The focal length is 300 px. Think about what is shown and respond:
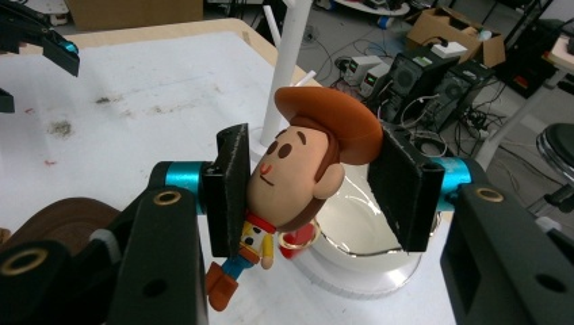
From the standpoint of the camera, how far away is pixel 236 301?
260mm

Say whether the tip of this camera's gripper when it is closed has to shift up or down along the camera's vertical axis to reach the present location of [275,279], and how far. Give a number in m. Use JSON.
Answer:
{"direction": "down", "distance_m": 0.105}

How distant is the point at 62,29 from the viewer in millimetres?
1622

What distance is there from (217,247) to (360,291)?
0.753 feet

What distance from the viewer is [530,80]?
2270mm

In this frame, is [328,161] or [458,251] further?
[328,161]

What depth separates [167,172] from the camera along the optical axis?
0.085 meters

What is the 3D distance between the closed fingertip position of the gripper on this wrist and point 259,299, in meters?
0.195

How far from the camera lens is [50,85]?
395mm

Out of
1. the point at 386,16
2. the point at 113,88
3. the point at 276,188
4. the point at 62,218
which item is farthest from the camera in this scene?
the point at 386,16

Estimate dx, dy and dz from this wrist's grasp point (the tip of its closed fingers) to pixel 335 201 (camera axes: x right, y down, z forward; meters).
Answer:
(0.046, 0.038, 0.224)

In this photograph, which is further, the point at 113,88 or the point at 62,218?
the point at 113,88

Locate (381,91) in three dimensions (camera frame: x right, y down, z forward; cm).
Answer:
(50.1, -37.5, 155.9)

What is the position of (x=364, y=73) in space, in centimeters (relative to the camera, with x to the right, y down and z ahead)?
(47.2, -53.3, 177.5)

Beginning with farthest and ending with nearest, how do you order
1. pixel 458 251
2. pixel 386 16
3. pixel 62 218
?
pixel 386 16, pixel 62 218, pixel 458 251

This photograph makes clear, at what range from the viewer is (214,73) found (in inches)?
19.29

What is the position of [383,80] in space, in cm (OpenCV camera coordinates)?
(56.3, -47.3, 170.3)

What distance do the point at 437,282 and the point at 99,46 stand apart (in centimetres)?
58.8

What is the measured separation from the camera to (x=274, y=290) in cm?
27.3

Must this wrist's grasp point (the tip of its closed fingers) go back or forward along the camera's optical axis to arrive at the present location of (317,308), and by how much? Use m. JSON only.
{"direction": "forward", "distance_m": 0.157}

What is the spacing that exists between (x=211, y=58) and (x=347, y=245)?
0.398 m

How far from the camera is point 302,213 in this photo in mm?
99

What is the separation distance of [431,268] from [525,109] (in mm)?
1524

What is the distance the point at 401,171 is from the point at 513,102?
275.3 cm

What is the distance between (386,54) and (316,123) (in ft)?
8.215

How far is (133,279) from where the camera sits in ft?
0.163
